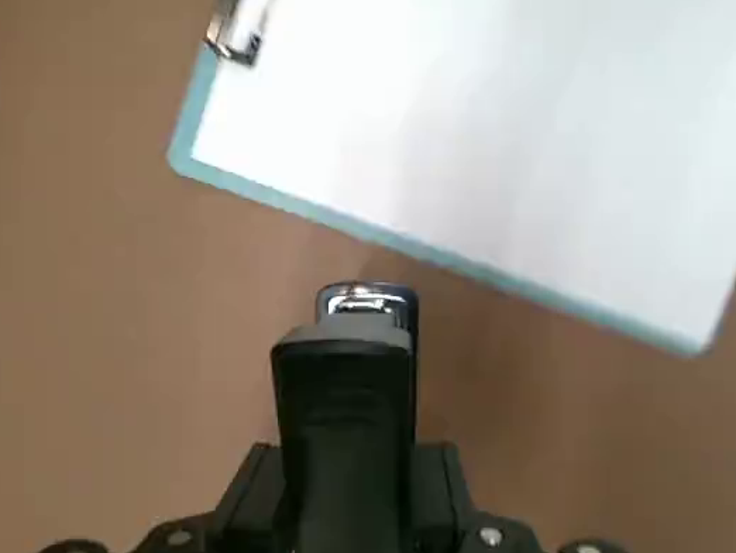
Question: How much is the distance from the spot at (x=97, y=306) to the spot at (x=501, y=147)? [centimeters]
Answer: 23.2 centimeters

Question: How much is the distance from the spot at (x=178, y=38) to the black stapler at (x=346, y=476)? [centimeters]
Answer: 25.7 centimeters

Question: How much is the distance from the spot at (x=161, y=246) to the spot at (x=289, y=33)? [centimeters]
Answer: 13.0 centimeters

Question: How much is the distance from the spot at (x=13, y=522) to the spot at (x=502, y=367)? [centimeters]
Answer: 28.7 centimeters

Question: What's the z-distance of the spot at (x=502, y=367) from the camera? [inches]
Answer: 11.6 inches

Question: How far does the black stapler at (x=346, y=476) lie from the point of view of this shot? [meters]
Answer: 0.121 meters

